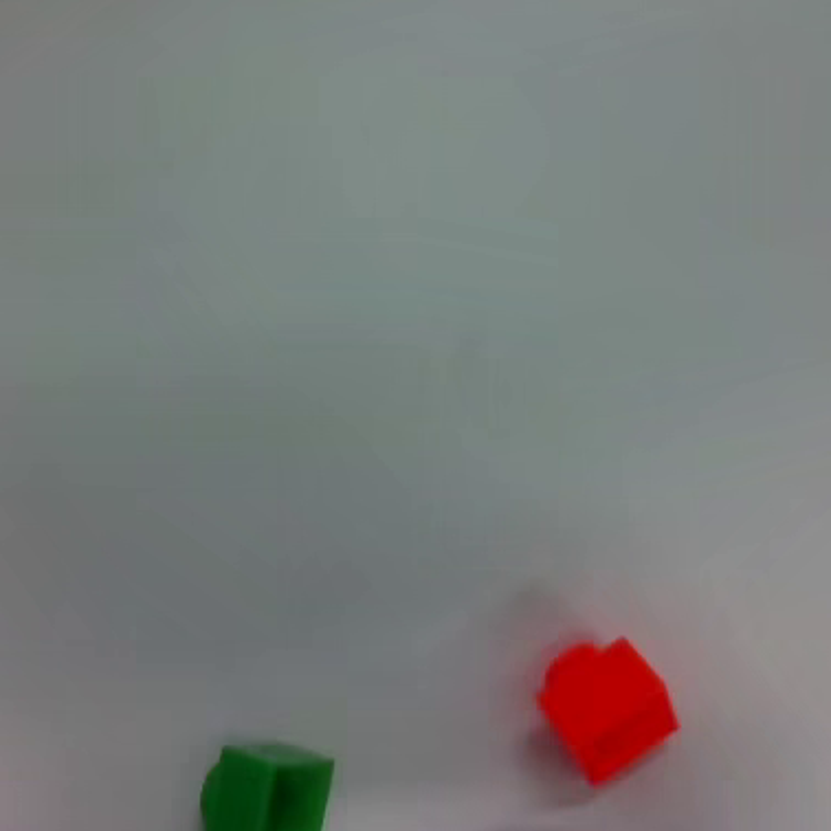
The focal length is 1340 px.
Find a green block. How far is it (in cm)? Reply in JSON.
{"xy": [269, 796], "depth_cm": 18.5}
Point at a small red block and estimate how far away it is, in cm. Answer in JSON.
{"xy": [610, 711], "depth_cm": 18.5}
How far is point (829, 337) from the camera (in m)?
0.20
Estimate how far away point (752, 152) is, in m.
0.21
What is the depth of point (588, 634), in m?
0.20
